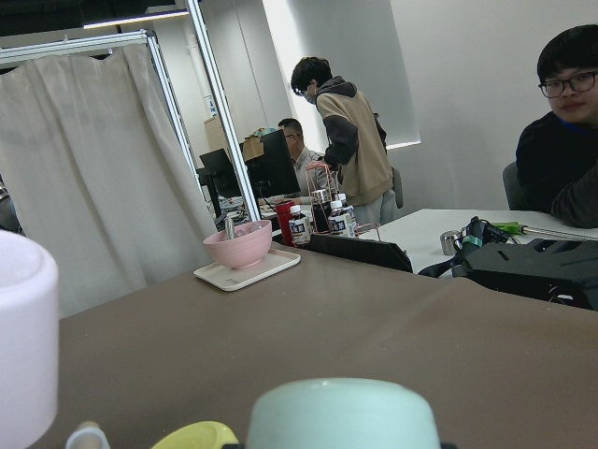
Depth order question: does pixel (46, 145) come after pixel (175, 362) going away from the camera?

Yes.

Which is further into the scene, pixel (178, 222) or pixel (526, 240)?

pixel (178, 222)

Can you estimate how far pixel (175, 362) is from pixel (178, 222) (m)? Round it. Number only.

1.2

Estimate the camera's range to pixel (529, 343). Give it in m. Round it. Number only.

0.5

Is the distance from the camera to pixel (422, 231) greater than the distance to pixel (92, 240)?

No.

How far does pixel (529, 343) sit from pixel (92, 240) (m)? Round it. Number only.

1.7

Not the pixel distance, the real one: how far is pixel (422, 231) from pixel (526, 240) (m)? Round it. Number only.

0.4

